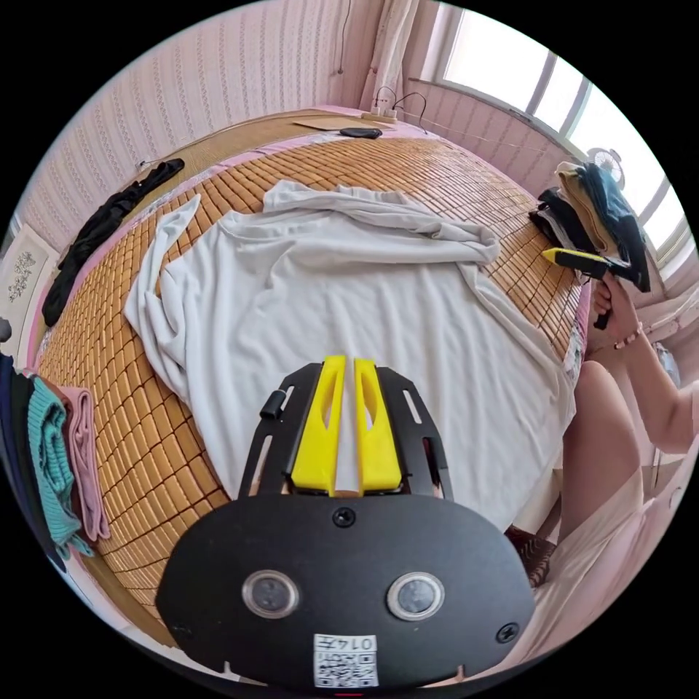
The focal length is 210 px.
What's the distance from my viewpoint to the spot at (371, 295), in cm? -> roughly 22.7 cm
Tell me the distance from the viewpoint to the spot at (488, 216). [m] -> roughly 0.330 m
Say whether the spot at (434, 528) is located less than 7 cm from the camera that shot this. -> yes
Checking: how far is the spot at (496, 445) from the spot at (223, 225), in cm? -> roughly 47.1 cm
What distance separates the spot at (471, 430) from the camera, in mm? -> roughly 186 mm
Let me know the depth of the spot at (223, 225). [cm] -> roughly 23.9 cm
